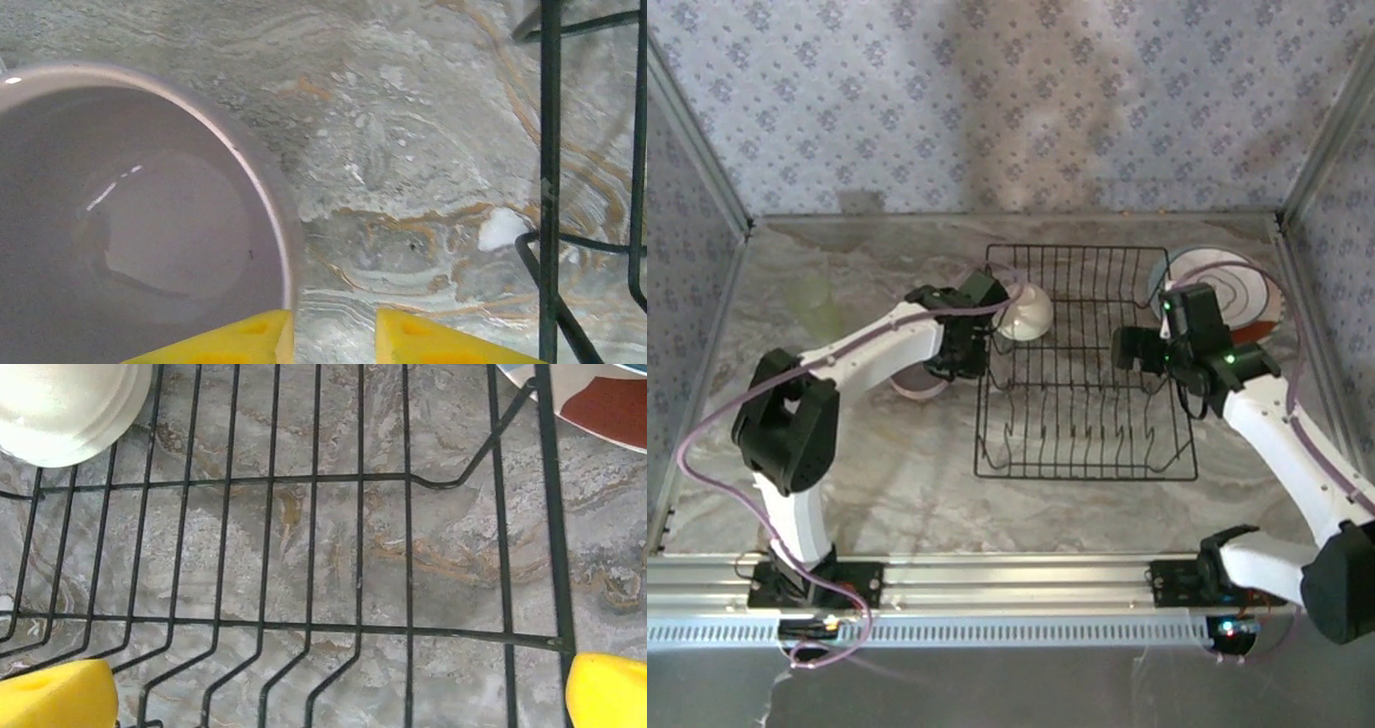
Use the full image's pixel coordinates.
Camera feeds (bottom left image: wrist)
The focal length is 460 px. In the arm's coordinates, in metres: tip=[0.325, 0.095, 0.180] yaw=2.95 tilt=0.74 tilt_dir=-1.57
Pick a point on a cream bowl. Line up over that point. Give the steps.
Cream bowl: at (55, 367)
Where the gripper would land: (396, 654)
Offset right in the image ≈ -0.162 m
Offset up in the image ≈ 0.145 m
Image right, in the arm's axes = (cos(yaw), sin(yaw)) = (cos(2.95), sin(2.95)) = (-0.982, 0.190)
Image up, in the arm's axes = (-sin(yaw), cos(yaw)) = (-0.190, -0.982)
Move = offset right * image right + offset up * image up = -0.162 * (-0.982, 0.190) + 0.145 * (-0.190, -0.982) = (0.132, -0.173) m
Target = tip + move = (0.325, 0.095) + (0.132, -0.173) = (0.457, -0.078) m
Distance to move = sqrt(0.132^2 + (-0.173)^2) = 0.218 m
Already lined up (within 0.02 m)? 0.218 >= 0.02, so no
